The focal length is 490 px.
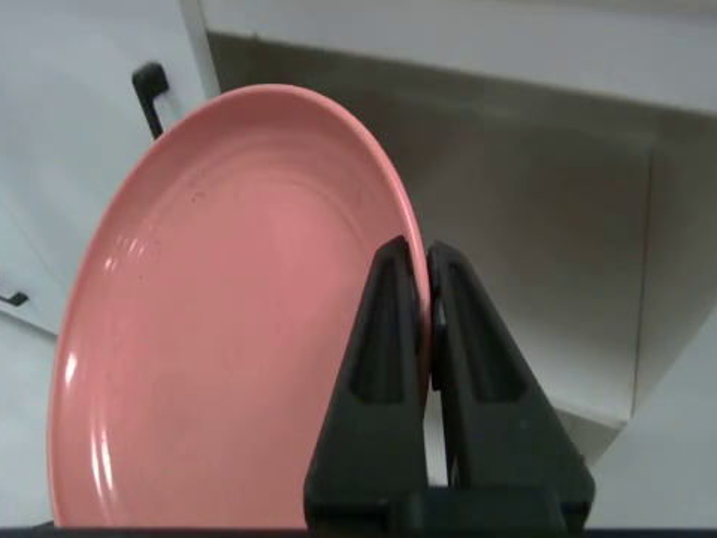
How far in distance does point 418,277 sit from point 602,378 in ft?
1.34

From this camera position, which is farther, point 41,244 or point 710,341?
point 41,244

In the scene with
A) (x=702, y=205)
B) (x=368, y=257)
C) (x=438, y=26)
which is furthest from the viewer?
(x=702, y=205)

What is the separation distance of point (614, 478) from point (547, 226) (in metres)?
0.28

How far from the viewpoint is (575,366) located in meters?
0.45

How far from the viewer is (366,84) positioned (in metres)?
0.76

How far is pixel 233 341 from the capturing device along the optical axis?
0.17 meters

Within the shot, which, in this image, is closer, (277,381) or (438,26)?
(277,381)

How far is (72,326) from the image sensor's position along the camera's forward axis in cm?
19.0

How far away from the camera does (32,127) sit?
0.49 m

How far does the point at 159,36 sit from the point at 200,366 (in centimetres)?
25.7

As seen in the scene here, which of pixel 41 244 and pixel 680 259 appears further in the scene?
pixel 41 244

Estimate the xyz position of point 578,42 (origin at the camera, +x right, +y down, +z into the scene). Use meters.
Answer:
(0.099, -0.102, 0.214)

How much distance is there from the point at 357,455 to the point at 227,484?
10.2 cm

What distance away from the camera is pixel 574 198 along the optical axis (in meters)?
0.60

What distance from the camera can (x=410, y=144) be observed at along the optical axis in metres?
0.69

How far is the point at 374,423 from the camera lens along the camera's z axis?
0.07 metres

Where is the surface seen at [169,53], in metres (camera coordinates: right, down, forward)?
(-0.127, -0.145, 0.334)

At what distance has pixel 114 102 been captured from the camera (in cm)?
40.0

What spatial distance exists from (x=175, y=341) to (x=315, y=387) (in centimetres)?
6.6

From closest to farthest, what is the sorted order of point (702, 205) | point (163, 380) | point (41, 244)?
point (163, 380) → point (702, 205) → point (41, 244)

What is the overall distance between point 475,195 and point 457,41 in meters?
0.40

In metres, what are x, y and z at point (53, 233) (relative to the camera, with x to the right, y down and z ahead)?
(-0.399, -0.046, 0.658)
